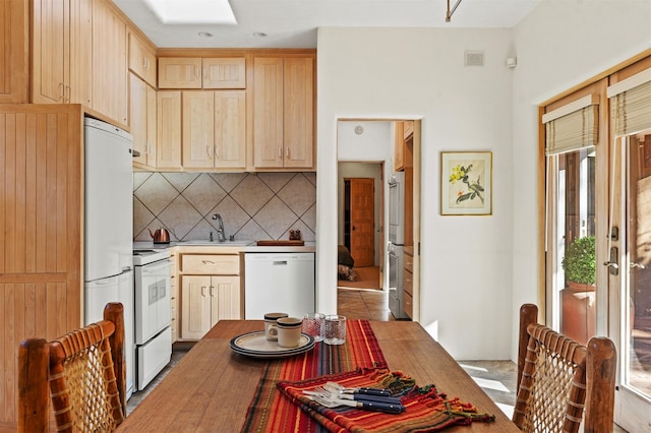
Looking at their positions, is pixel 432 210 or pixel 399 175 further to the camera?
pixel 399 175

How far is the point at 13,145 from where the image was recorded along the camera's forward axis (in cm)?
263

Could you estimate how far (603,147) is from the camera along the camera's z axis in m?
2.96

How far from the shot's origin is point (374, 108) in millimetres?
4094

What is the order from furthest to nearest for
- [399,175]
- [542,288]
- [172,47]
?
[399,175]
[172,47]
[542,288]

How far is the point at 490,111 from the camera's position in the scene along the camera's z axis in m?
4.11

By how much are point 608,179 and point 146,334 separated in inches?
122

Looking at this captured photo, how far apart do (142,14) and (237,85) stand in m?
0.99

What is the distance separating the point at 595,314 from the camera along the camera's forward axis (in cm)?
303

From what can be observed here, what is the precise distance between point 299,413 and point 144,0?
3388 mm

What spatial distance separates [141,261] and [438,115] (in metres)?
2.55

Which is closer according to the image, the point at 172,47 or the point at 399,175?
the point at 172,47

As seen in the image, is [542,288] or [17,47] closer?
[17,47]

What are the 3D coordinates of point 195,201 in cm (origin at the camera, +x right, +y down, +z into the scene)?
(-127, -14, 492)

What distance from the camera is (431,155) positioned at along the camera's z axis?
4098 mm

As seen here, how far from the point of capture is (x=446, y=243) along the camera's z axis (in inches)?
161

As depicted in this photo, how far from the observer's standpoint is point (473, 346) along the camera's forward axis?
4121 millimetres

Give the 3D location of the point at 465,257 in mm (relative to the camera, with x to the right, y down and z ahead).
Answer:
(1144, 337, 4105)

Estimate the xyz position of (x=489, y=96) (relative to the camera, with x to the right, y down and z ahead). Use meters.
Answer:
(1.34, -0.99, 4.11)

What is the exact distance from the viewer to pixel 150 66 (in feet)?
14.3

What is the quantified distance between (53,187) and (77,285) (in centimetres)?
53

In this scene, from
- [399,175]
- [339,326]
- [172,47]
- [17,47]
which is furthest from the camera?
[399,175]

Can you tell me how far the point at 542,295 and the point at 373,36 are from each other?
2417 mm
